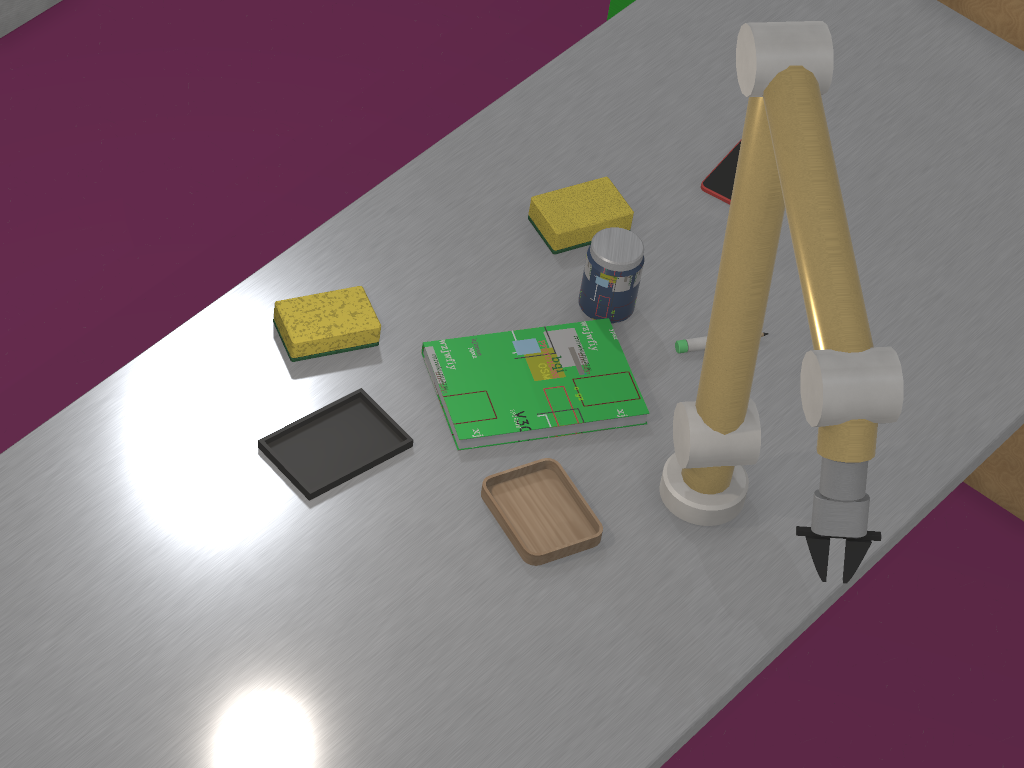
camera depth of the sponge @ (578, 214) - 4.08 m
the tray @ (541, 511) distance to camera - 3.78 m
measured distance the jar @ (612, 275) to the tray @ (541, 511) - 0.33 m
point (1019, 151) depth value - 4.32 m
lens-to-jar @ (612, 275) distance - 3.94 m
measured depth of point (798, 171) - 3.34 m
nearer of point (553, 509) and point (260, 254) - point (553, 509)
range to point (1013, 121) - 4.36 m
